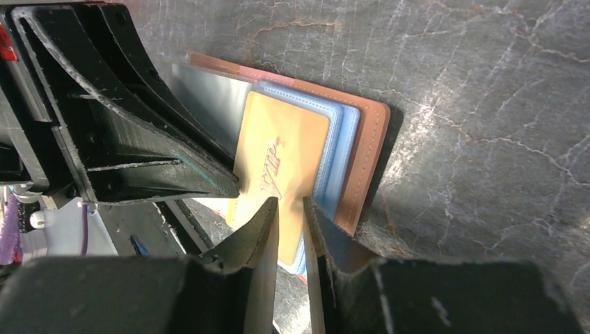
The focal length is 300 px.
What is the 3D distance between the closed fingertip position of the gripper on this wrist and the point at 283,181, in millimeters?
14

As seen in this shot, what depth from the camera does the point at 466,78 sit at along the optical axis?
0.368ft

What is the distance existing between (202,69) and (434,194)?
166 millimetres

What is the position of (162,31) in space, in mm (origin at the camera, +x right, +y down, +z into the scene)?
(-118, -123, 268)

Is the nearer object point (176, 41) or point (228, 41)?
point (228, 41)

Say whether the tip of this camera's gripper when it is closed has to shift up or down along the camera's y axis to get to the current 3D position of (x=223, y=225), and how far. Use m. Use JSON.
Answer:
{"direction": "down", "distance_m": 0.025}

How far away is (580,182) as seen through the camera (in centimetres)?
9.3

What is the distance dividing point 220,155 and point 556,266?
157mm

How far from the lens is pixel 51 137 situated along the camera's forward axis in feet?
0.501

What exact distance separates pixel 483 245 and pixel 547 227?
0.021 m

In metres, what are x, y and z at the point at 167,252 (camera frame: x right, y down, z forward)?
(-0.119, 0.079, 0.283)

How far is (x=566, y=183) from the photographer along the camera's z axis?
0.311 feet

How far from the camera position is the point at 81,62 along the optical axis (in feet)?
0.450

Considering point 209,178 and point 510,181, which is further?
point 209,178

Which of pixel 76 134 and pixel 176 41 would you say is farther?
pixel 176 41

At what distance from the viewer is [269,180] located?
6.47 inches

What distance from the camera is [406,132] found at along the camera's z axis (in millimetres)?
128

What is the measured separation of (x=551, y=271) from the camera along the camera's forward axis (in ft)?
0.323

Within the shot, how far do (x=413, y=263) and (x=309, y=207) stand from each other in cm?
9.1

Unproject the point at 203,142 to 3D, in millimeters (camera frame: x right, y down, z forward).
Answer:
(-52, -15, 173)

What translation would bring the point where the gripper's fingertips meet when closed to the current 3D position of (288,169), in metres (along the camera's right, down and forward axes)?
(-0.001, -0.016, 0.006)

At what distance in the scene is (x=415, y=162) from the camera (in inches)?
4.95

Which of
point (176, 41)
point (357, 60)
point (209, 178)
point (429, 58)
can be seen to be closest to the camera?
point (429, 58)

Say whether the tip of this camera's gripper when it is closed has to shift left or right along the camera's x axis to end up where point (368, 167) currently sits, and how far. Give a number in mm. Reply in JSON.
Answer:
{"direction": "right", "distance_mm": 35}

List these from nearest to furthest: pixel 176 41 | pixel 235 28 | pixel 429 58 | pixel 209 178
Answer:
pixel 429 58 → pixel 209 178 → pixel 235 28 → pixel 176 41

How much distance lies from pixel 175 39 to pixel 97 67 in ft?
0.416

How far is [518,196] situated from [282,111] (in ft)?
0.344
